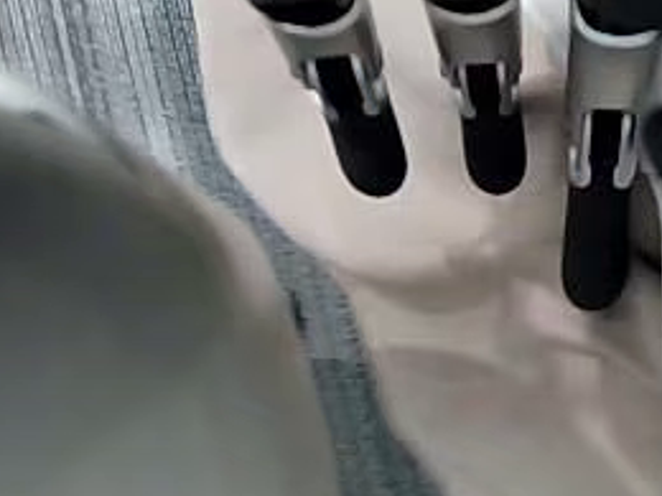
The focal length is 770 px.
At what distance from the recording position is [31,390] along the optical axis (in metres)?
0.143

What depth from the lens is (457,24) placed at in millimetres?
136

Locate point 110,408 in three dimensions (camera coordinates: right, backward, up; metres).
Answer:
(-0.038, -0.153, -0.029)

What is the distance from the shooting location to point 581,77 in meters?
0.135

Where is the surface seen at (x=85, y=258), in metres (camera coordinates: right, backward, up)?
(-0.043, -0.160, -0.002)

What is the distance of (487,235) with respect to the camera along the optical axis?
0.624ft

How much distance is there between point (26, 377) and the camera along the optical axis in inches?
5.62

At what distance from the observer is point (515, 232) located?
0.614 feet

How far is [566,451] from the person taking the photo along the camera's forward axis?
178 millimetres

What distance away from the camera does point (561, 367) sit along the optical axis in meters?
0.181

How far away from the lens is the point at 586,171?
0.153m
